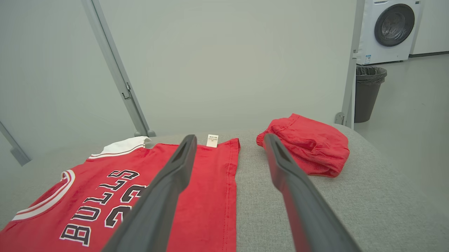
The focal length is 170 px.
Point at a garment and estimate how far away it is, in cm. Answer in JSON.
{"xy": [69, 222], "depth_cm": 27.8}
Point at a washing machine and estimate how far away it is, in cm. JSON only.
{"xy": [390, 16], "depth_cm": 167.7}
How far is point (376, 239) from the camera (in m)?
0.202
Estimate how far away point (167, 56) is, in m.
0.709
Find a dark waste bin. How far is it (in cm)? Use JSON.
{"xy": [367, 85], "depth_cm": 98.2}
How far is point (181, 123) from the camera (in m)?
0.855
